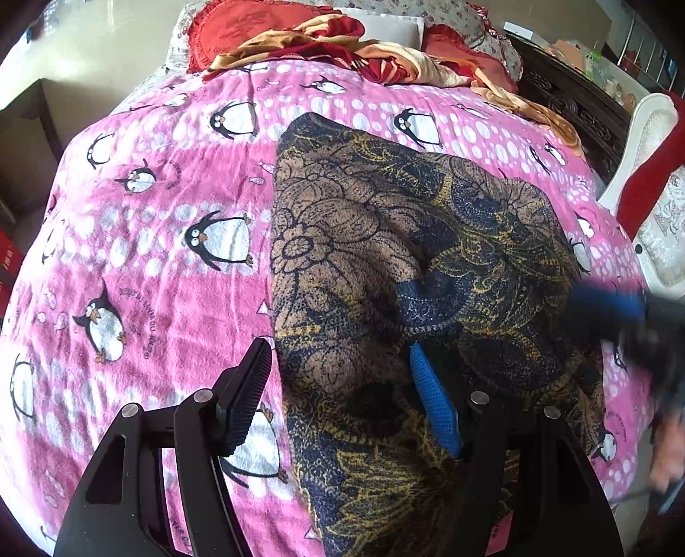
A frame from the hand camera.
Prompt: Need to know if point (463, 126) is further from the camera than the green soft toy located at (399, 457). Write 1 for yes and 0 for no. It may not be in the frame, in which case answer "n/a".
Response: n/a

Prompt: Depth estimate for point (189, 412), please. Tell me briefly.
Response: The z-distance from the camera to point (189, 412) is 6.3 cm.

